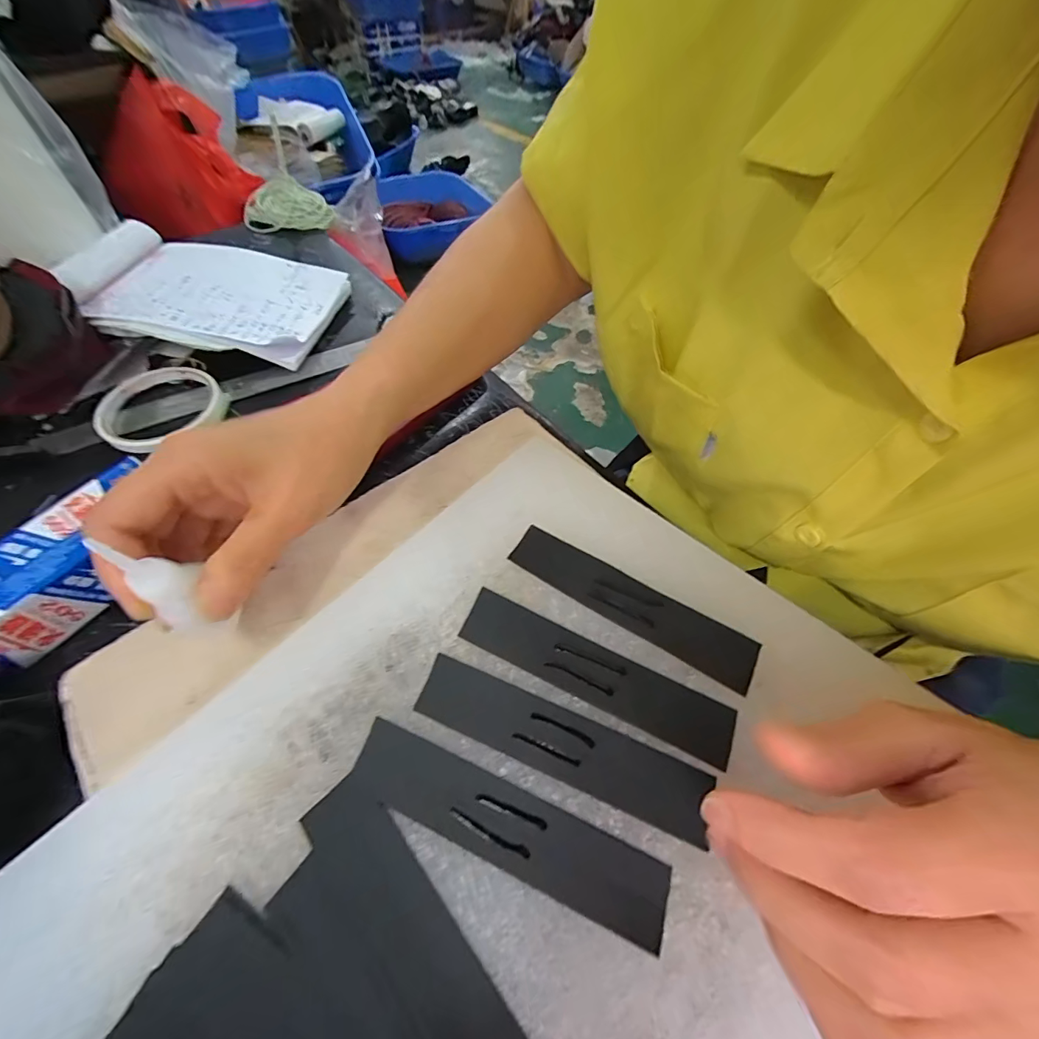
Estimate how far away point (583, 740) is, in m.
0.183
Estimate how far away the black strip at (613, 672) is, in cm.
20.0
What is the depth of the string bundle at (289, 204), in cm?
53.6
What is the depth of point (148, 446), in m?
0.345
